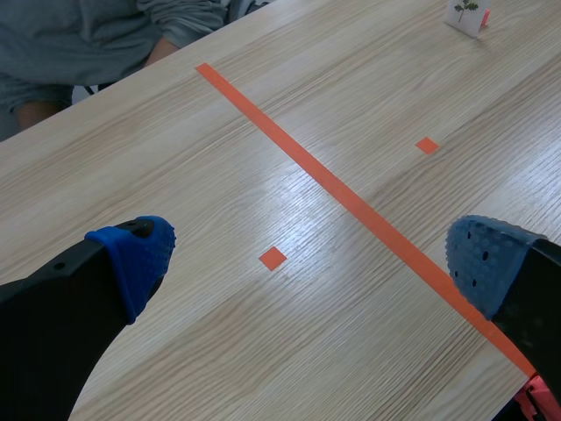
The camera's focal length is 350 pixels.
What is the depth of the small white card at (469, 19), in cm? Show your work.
Physical size ~ 5.8 cm
Edges: (444, 19), (487, 19)
Size in pixels = 487 - 444 = 43 px
Depth = focal length * physical size / size in pixels = 350 * 5.8 / 43 = 47.2 cm
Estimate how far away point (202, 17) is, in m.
0.707
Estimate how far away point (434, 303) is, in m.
0.298
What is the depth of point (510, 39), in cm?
46.7
